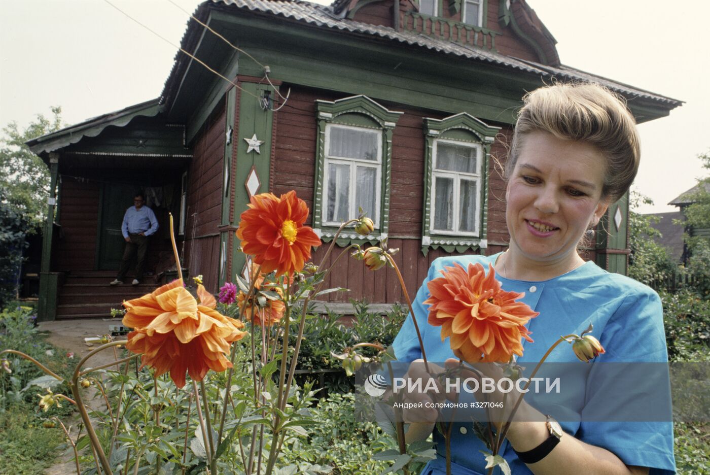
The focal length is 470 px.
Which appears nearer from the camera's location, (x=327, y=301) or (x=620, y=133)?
(x=620, y=133)

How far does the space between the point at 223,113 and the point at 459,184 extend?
345 centimetres

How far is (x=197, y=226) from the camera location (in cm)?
833

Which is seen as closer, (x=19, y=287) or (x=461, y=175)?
(x=461, y=175)

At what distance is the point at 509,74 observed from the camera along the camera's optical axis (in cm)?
672

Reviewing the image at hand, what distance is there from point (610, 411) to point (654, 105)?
27.2 feet

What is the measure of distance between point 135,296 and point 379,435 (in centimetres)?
691

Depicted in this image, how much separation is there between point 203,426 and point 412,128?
5998 millimetres

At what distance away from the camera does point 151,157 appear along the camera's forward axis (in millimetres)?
8703

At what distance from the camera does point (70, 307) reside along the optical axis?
8094 millimetres

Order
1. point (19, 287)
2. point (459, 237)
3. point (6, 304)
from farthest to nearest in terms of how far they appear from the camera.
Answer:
point (19, 287) → point (6, 304) → point (459, 237)

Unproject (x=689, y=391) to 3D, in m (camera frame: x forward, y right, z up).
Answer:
(4.53, 3.23, -1.48)

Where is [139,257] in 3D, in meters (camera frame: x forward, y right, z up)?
(9.09, -4.18, -0.38)

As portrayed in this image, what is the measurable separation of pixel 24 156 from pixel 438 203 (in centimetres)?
4013

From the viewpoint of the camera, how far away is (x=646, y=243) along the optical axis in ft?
57.7

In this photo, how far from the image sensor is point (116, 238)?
10.4m

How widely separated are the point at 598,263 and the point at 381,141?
436 centimetres

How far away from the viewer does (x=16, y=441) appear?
3.47 m

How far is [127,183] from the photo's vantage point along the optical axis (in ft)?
34.1

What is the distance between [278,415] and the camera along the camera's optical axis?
864 mm

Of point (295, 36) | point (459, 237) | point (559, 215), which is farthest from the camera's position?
point (459, 237)

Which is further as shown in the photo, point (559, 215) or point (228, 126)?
point (228, 126)

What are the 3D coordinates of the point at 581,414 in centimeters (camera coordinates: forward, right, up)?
(102, 49, -39)
